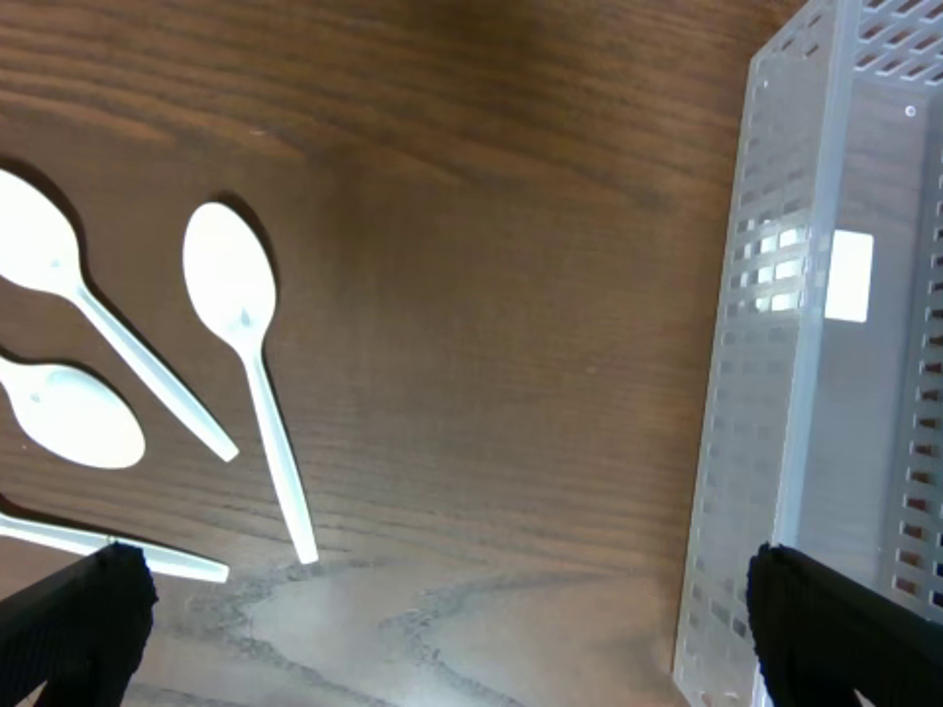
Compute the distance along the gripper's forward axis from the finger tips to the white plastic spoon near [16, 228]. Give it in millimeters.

Measured along the approach axis, the fingertips are short of the white plastic spoon near [16, 228] by 204 mm.

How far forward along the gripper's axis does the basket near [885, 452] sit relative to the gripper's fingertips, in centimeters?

Depth-wise, along the approach, the basket near [885, 452] lies in front of the fingers by 20.0 cm.

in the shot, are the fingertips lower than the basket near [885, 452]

Yes.

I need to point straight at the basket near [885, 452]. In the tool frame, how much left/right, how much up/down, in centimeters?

Aligning the claw with the basket near [885, 452] in the gripper frame takes 22.8 cm right and 11.6 cm down.

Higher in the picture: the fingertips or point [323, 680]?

In the picture, the fingertips appear higher than point [323, 680].

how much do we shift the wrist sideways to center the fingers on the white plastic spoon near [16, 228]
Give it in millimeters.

Lining my fingers up with the white plastic spoon near [16, 228] takes a sideways move of 188 mm left.

